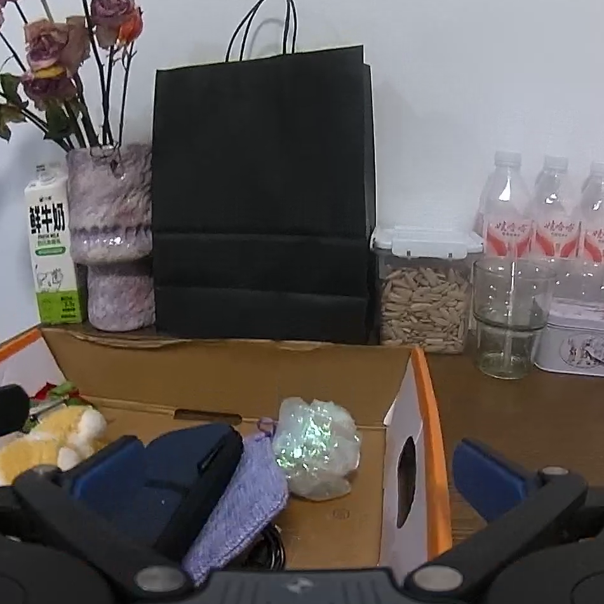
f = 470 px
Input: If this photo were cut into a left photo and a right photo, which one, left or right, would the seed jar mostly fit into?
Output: right
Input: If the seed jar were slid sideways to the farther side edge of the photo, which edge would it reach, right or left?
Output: left
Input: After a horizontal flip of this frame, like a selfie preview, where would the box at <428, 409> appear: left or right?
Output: left
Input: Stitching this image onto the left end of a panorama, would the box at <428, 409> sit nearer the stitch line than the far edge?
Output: yes
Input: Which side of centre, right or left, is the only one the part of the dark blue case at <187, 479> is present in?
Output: left
